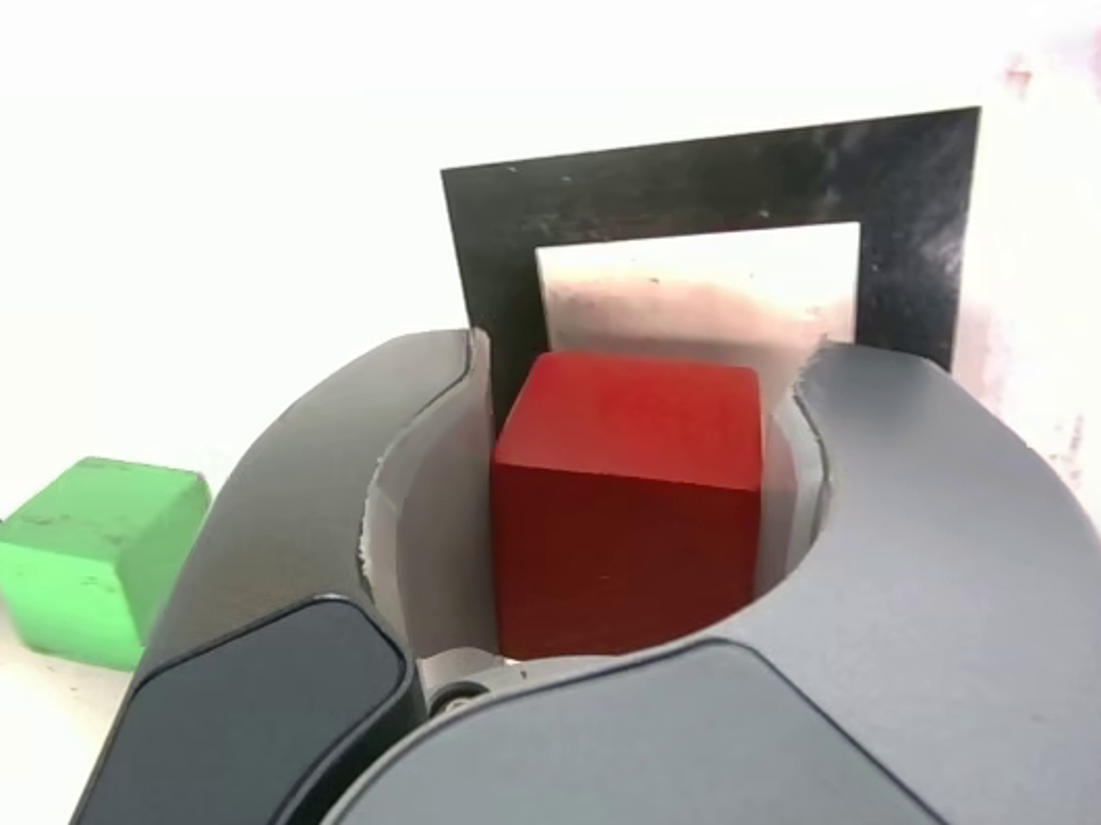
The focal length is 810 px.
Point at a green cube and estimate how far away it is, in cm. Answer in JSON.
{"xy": [88, 558], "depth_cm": 19.3}
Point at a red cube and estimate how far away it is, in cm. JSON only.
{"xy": [672, 550], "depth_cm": 11.5}
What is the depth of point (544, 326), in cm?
17.5
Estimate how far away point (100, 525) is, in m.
0.204
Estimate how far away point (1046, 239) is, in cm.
14.2
